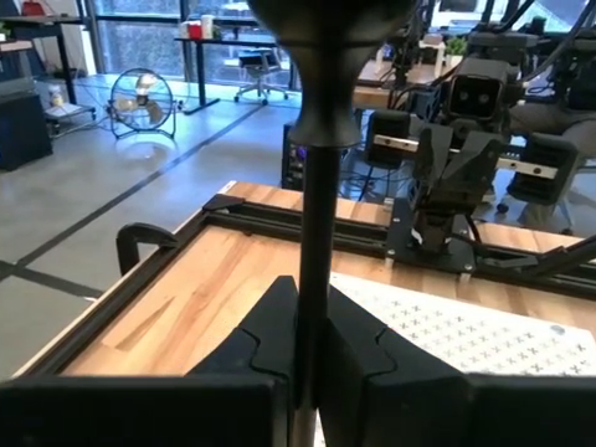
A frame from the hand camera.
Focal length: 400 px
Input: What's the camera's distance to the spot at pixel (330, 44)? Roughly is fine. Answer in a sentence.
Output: It's 6 centimeters away.
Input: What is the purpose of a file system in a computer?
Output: A file system organizes how data is stored and retrieved on a storage device.
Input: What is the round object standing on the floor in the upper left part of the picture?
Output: A floor fan
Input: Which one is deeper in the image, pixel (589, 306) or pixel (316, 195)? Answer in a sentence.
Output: Pixel (589, 306) lies farther out.
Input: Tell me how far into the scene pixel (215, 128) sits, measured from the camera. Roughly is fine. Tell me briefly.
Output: 442 centimeters, roughly.
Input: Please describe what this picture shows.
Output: A gripper holds a dark, slender object above a wooden work table with a white patterned sheet, with a robotic arm, a fan and desks visible beyond it.
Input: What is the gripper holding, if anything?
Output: A dark, slender post with a flared end
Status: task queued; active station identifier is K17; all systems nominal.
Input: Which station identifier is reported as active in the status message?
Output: The active station identifier is K17.
